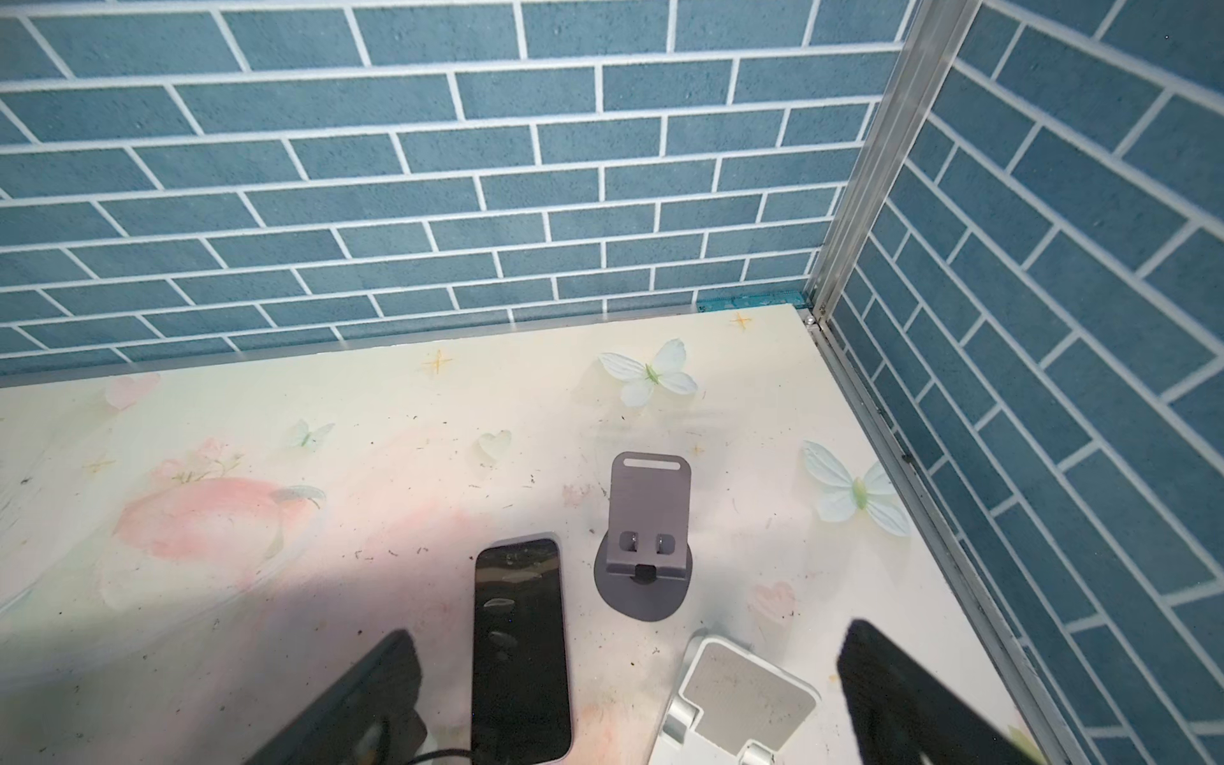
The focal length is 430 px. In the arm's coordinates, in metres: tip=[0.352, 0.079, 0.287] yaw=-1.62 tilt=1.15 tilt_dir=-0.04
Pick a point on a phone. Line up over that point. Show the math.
Phone: at (520, 673)
Spot straight below the gripper: (621, 736)
Error right in the picture: about -0.076 m
Error up in the picture: about 0.036 m
Picture right, in the arm's axes = (cos(yaw), sin(yaw)) = (cos(-1.62), sin(-1.62)) = (-0.049, -0.999)
Picture up, in the arm's axes = (-sin(yaw), cos(yaw)) = (0.999, -0.049)
Move = error right * picture right + error up * picture up = -0.076 * (-0.049, -0.999) + 0.036 * (0.999, -0.049) = (0.040, 0.074) m
Target = tip + move = (0.352, 0.079) + (0.040, 0.074) = (0.392, 0.153) m
Length of the move = sqrt(0.040^2 + 0.074^2) = 0.084 m
Lined up before the move (within 0.02 m)? 0.084 >= 0.02, so no
